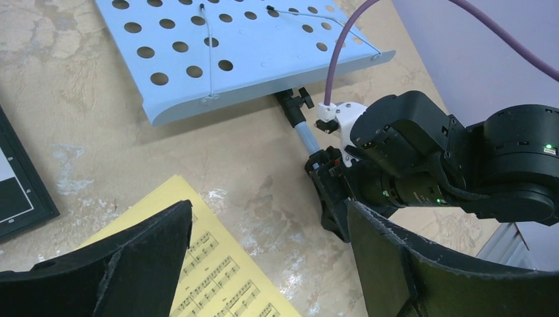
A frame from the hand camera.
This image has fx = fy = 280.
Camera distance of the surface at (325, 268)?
Around 16.7 inches.

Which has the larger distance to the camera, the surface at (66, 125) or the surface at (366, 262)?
Farther: the surface at (66, 125)

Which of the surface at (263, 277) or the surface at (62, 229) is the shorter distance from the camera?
Should be the surface at (62, 229).

